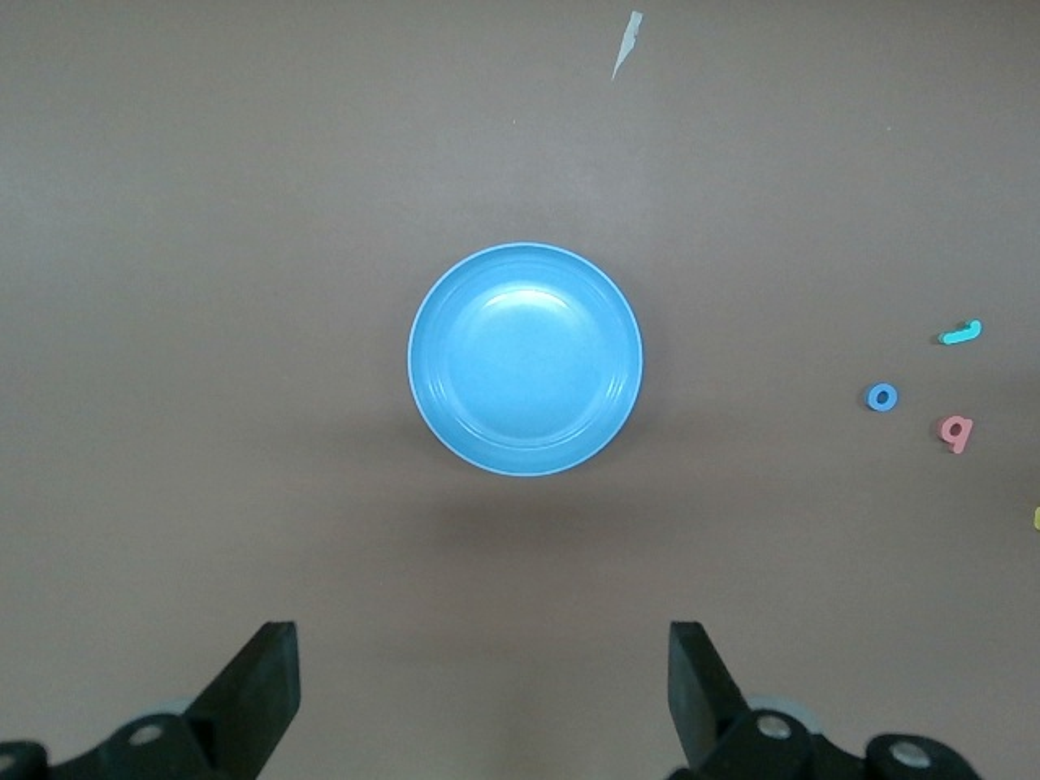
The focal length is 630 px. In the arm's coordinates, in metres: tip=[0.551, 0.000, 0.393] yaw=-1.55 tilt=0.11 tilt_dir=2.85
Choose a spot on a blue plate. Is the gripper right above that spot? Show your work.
Blue plate: at (525, 348)
Where the gripper would land: (528, 380)
Error right in the image: about -0.002 m
Error up in the image: about 0.029 m
Image right, in the arm's axes = (cos(yaw), sin(yaw)) = (cos(-1.55), sin(-1.55)) = (0.021, -1.000)
Image up, in the arm's axes = (-sin(yaw), cos(yaw)) = (1.000, 0.021)
Move = error right * image right + error up * image up = -0.002 * (0.021, -1.000) + 0.029 * (1.000, 0.021) = (0.029, 0.003) m
Target = tip + move = (0.551, 0.000) + (0.029, 0.003) = (0.580, 0.003) m
Distance to move = sqrt(0.029^2 + 0.003^2) = 0.029 m
Lined up (within 0.02 m)? 0.029 >= 0.02, so no
